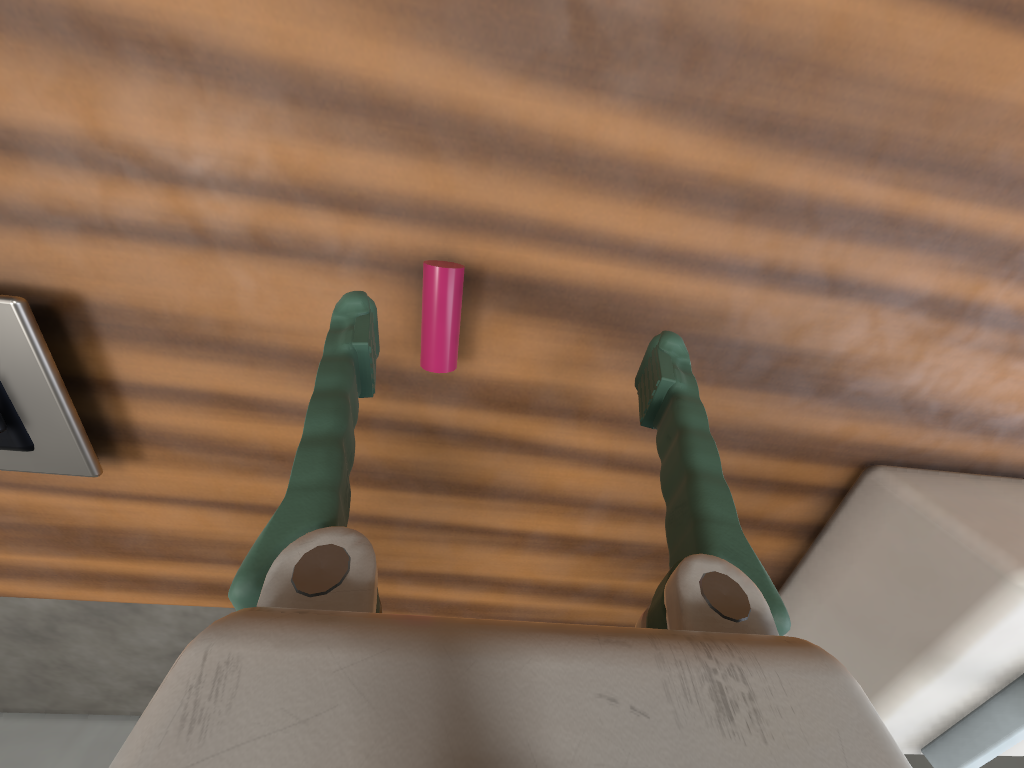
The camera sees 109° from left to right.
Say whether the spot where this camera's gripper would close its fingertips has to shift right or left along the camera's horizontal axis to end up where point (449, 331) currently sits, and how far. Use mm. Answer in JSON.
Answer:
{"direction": "left", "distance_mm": 42}

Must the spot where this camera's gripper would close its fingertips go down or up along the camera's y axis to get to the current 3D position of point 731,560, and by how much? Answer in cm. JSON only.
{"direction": "down", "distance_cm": 6.0}

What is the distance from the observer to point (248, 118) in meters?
0.21

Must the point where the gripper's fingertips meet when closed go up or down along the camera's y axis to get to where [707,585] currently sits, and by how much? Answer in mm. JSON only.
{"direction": "down", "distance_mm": 60}

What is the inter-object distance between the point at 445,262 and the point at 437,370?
0.07m

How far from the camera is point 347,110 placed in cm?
20.5

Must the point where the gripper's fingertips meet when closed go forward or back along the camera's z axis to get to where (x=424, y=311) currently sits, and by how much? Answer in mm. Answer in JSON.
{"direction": "forward", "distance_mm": 60}

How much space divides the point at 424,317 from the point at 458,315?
0.02 meters

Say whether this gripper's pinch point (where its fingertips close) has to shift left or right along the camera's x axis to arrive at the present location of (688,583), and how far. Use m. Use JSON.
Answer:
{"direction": "right", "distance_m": 0.034}

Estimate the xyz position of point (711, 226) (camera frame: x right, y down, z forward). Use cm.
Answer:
(13.0, -10.3, 23.9)

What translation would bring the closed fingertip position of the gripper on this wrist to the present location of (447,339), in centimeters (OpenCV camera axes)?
(-4.4, -0.9, 6.6)

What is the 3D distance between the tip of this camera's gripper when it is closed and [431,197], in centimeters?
11.9

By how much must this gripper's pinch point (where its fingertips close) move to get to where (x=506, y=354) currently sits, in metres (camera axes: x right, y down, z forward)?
(-0.005, -0.002, 0.098)

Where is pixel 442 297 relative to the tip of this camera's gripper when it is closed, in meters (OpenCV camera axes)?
(-0.044, -0.033, 0.052)

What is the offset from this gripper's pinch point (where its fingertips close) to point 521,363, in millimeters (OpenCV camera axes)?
(6, 5, 102)

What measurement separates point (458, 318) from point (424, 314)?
0.02 metres

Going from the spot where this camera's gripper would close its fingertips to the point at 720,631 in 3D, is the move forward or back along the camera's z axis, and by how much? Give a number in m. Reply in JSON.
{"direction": "back", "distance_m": 0.110}

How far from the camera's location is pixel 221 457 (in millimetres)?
306

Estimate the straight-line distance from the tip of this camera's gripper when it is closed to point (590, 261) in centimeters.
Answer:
10.7

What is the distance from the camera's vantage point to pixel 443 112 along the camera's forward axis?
0.680 ft
